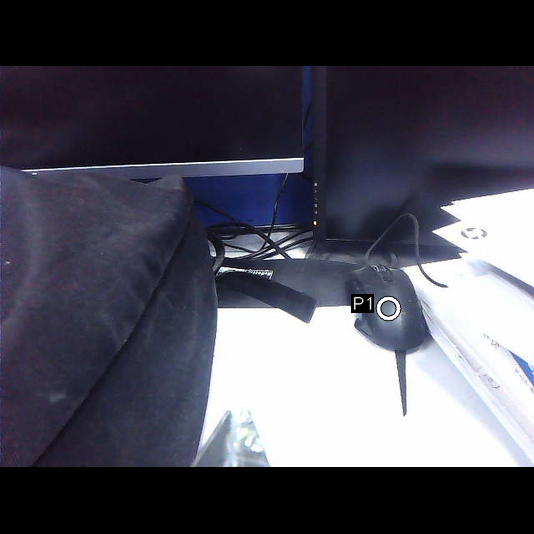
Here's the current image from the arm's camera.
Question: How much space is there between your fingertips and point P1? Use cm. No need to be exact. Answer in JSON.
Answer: {"answer_cm": 28}

